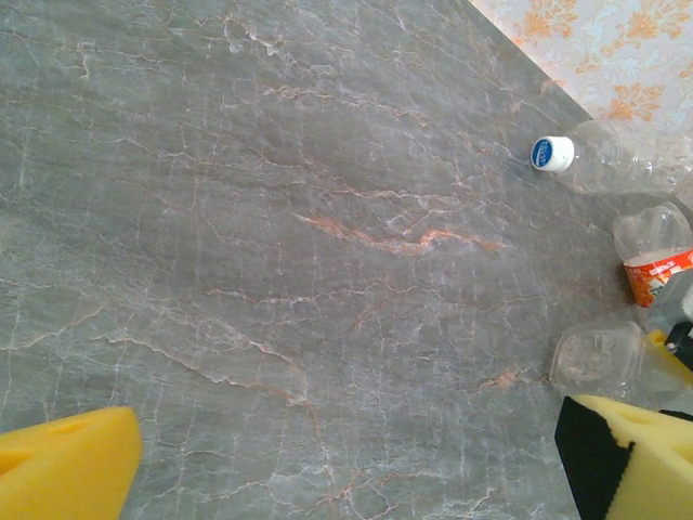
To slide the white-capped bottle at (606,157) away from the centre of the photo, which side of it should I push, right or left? Left.
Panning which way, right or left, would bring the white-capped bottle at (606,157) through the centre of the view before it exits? Right.
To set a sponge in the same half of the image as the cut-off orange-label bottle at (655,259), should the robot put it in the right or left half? Right.
